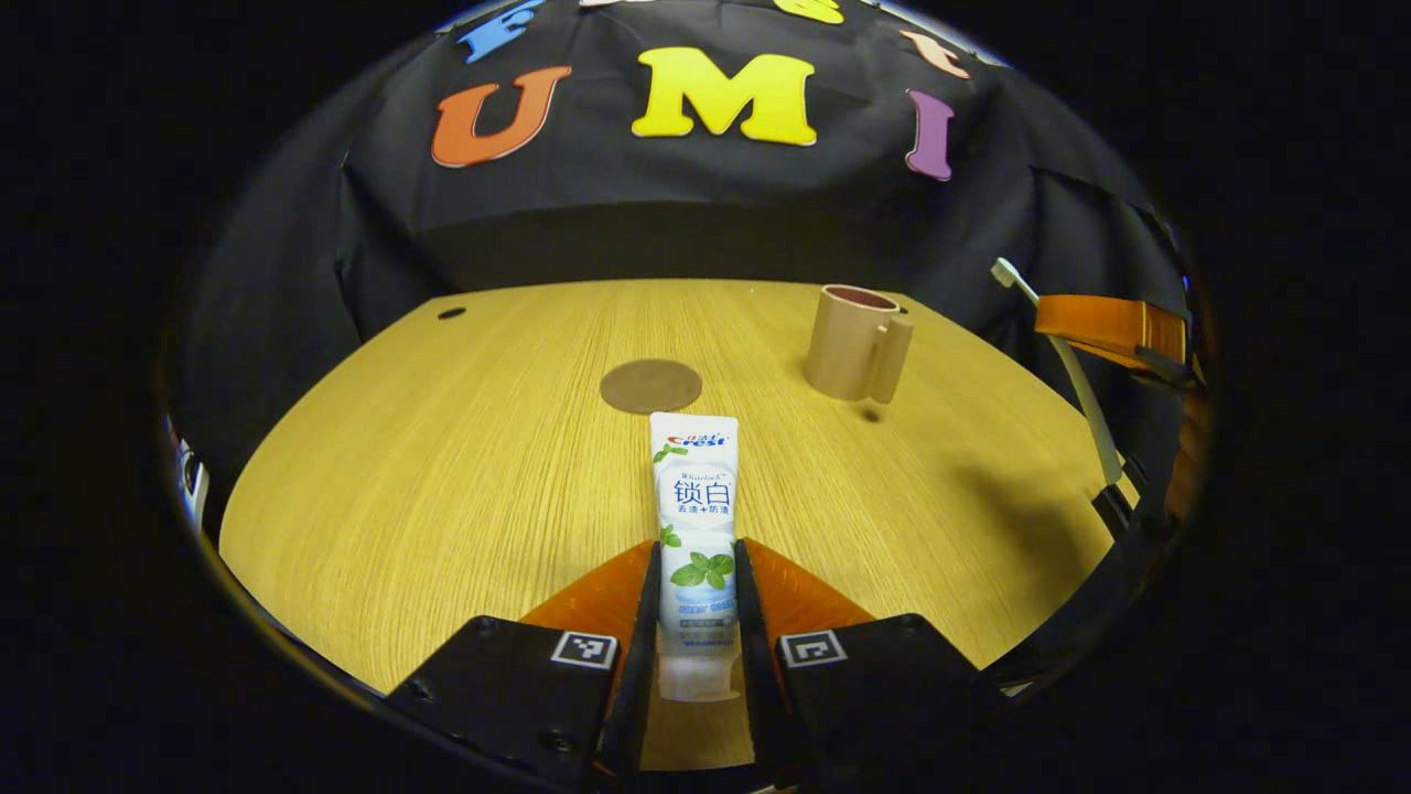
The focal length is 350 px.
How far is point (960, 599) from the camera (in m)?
0.141
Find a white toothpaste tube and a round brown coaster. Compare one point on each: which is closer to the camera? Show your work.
White toothpaste tube: at (693, 497), depth ≈ 13.0 cm
Round brown coaster: at (652, 385), depth ≈ 31.6 cm
Depths: 13.0 < 31.6
Answer: white toothpaste tube
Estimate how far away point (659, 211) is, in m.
0.538
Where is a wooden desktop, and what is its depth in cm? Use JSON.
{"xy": [441, 463], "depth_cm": 20.6}
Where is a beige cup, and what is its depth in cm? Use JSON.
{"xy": [847, 343], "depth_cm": 29.0}
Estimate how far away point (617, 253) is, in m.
0.577
